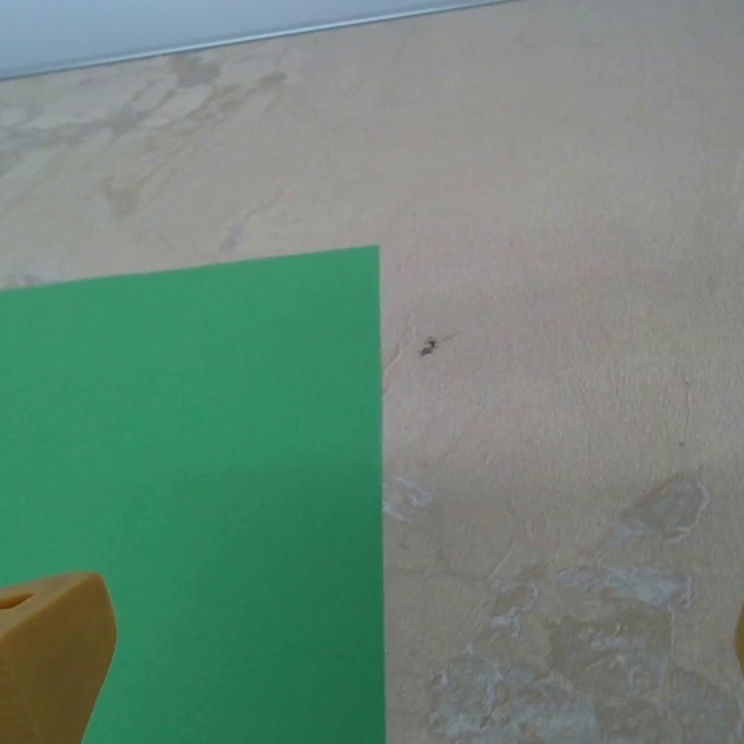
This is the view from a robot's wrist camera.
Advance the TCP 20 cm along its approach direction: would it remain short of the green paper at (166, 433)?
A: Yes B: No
B
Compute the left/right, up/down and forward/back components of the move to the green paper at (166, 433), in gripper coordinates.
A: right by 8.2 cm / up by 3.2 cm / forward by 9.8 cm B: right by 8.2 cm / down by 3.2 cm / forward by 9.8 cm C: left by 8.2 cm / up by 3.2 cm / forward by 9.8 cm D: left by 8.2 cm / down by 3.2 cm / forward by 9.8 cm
D
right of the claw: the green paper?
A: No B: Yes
A
